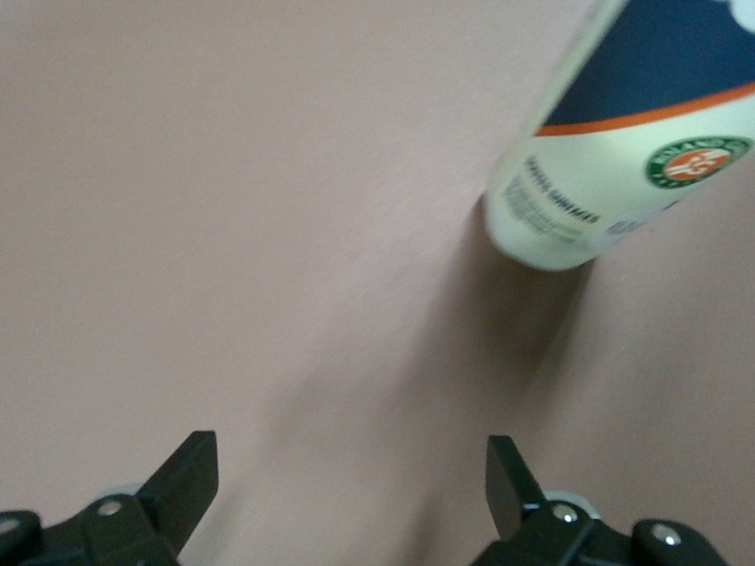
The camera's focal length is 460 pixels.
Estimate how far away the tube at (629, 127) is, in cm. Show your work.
Real span ≈ 6.8 cm
Endpoints: (552, 80), (712, 177)
Apparent span = √((712 − 552)² + (177 − 80)²) = 187 px
Depth = focal length × real span ÷ apparent span = 460 × 6.8 ÷ 187 = 16.7 cm
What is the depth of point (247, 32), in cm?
28.8
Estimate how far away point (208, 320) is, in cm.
23.2
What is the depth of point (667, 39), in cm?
12.6
